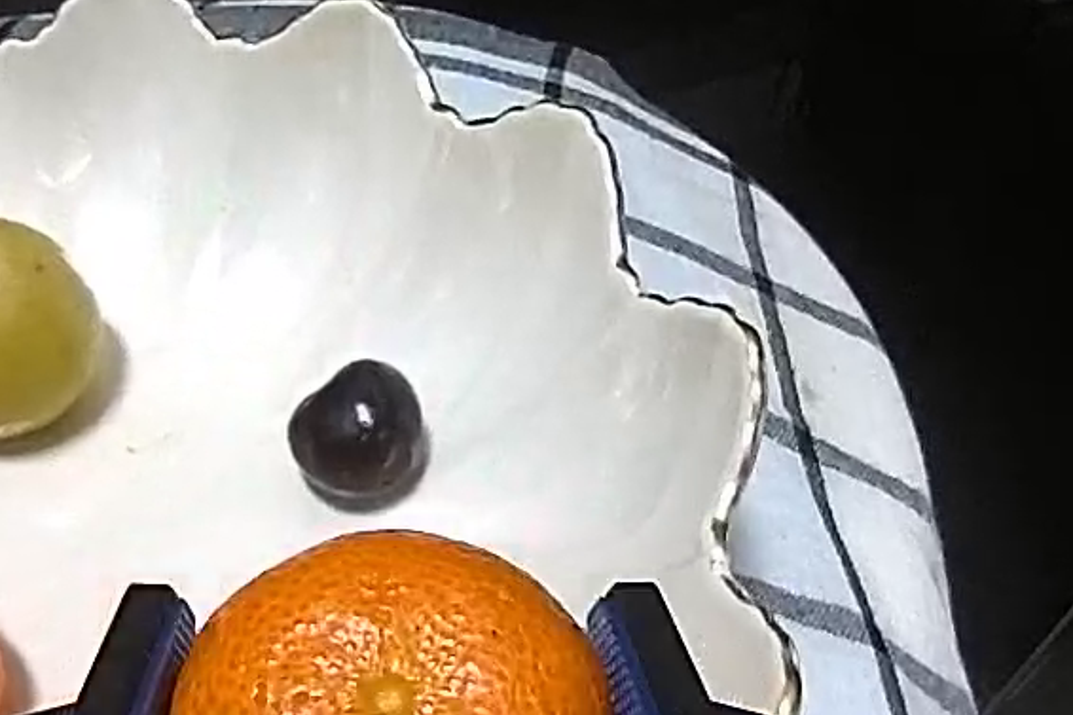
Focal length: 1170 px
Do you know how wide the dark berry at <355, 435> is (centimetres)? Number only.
2.8

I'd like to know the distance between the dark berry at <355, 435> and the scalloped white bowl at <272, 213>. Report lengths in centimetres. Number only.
6.6

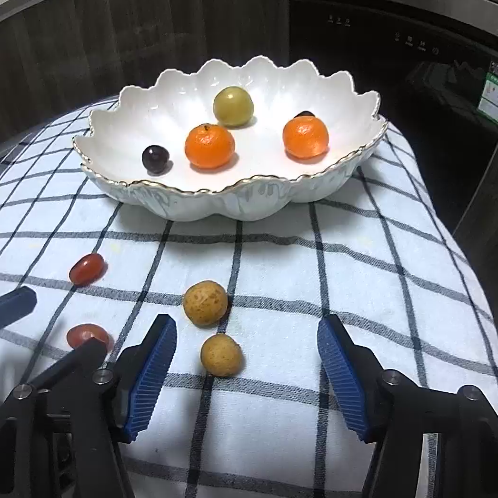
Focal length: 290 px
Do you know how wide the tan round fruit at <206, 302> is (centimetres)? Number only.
2.6

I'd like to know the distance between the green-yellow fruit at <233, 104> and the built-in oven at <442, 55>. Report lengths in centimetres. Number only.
34.8

